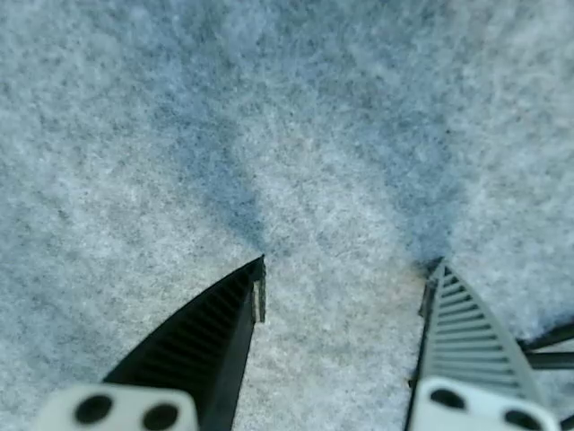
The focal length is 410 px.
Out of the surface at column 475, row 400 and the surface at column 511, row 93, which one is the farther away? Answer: the surface at column 511, row 93
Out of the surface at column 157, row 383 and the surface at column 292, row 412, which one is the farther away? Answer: the surface at column 292, row 412
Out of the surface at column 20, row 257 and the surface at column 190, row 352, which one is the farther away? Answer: the surface at column 20, row 257
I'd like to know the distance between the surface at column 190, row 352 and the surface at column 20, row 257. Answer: 8.8 centimetres
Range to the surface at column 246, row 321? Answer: 11.4 centimetres
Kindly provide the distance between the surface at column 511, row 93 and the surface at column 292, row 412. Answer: 13.6 centimetres
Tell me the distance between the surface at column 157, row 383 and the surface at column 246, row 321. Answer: 3.5 centimetres
